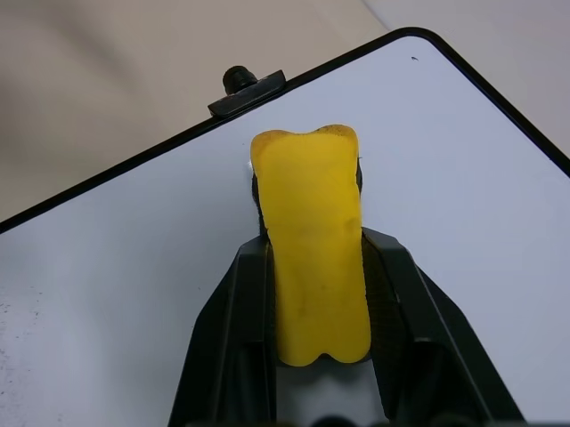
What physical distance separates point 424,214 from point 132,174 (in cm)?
10.3

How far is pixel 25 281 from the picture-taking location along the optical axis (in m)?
0.12

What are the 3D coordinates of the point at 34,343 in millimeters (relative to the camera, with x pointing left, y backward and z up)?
(80, -113, -42)

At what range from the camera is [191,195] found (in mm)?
124

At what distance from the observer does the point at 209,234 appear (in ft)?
0.39

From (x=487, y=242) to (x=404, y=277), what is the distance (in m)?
0.05

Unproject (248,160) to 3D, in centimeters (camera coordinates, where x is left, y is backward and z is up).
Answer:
(1.1, -12.6, 1.9)

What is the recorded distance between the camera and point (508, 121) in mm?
121

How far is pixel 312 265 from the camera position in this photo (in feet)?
0.29

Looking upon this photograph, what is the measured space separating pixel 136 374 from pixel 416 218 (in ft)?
0.33

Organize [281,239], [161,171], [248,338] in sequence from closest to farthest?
[248,338], [281,239], [161,171]

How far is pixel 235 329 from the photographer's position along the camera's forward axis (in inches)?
2.54

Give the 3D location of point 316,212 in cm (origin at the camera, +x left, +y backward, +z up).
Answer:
(-0.9, -9.1, 0.0)

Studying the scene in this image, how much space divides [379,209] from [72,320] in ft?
0.35

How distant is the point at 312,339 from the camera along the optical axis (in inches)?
3.30

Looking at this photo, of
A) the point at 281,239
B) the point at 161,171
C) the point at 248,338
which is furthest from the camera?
the point at 161,171

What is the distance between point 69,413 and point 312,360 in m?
0.08

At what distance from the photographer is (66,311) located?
115 mm

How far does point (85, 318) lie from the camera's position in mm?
114

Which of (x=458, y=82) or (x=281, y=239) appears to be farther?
(x=458, y=82)

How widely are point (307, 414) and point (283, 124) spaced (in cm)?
9.5
